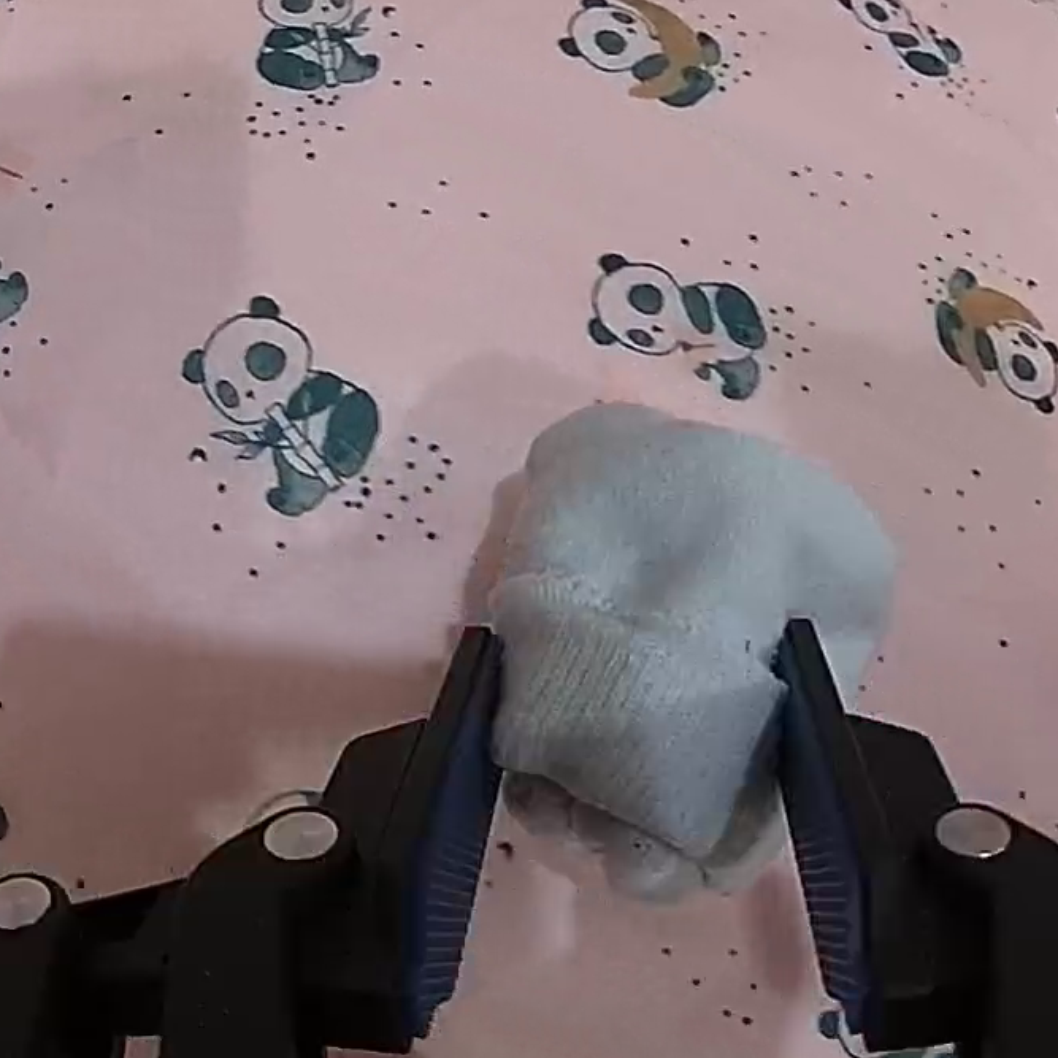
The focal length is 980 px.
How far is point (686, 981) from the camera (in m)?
0.14
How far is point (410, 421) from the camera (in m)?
0.16
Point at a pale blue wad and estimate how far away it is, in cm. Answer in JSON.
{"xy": [663, 621], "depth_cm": 10.9}
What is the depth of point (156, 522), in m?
0.14
